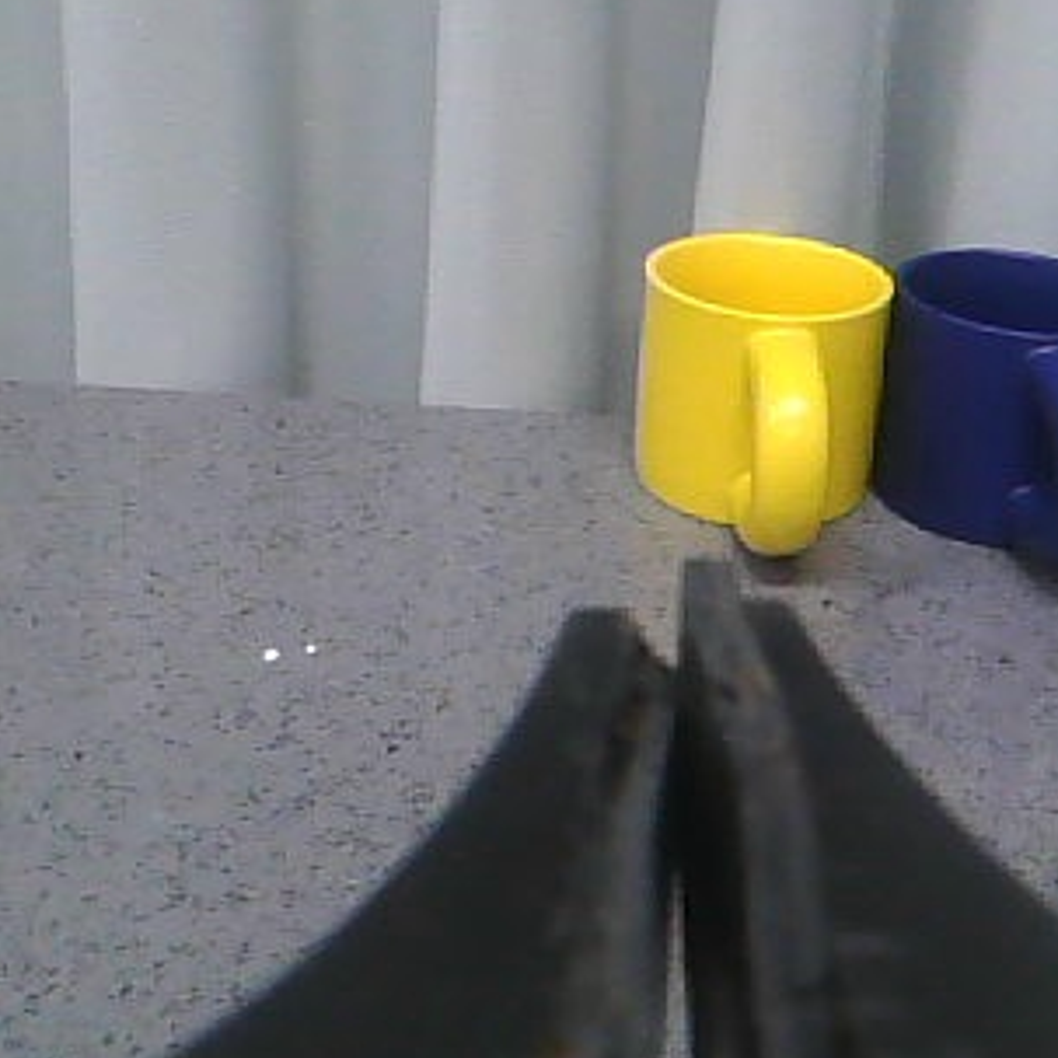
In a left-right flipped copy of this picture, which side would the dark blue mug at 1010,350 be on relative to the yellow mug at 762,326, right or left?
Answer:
left
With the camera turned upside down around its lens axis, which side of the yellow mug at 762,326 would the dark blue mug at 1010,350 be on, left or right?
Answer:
left
